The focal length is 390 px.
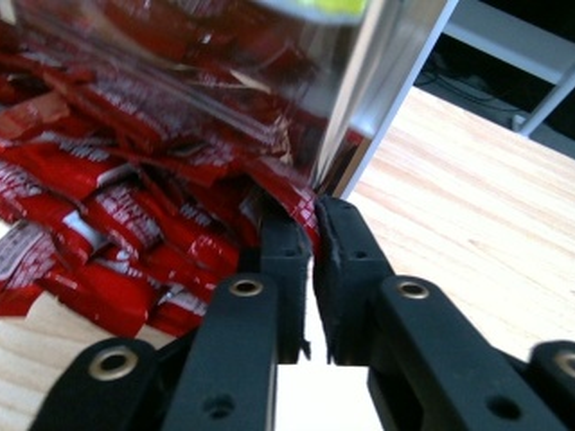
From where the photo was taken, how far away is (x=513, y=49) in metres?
1.504

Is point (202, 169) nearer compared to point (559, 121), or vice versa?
point (202, 169)

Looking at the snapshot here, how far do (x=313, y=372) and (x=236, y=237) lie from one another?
11.7 centimetres

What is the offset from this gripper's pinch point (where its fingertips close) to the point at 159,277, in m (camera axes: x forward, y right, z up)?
(-0.009, -0.039, -0.010)

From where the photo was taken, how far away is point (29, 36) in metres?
0.086

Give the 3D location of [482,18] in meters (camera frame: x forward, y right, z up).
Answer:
(1.531, 0.756, 0.764)

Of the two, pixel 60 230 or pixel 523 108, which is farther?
pixel 523 108

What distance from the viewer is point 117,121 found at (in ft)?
0.281

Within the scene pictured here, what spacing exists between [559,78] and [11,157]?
1860 mm

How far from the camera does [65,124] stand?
90 mm

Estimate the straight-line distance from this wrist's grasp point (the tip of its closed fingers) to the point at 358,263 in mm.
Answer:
37

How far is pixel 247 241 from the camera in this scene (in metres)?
0.098

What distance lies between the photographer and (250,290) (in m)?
0.072

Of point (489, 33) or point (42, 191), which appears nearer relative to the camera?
point (42, 191)

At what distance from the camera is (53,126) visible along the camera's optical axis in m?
0.089

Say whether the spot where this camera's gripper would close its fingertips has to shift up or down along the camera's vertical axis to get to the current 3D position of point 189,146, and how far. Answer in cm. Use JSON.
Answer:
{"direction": "up", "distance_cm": 2.3}

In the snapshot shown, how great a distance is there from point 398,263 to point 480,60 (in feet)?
6.283

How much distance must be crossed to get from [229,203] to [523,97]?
2.056 meters

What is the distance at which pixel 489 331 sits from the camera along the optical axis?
0.768ft

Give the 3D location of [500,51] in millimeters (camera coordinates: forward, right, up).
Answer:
(1520, 818, 633)

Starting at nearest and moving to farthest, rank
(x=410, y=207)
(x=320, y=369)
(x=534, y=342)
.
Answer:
1. (x=320, y=369)
2. (x=534, y=342)
3. (x=410, y=207)

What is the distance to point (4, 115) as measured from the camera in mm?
88

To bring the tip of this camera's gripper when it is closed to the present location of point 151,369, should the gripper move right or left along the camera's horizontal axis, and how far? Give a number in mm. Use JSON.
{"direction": "left", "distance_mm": 24}

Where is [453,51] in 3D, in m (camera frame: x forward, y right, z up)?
(1.852, 0.780, 0.773)

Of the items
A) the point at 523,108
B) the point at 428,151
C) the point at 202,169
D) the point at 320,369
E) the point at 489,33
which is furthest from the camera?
the point at 523,108

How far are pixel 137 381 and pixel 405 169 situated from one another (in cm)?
28.5
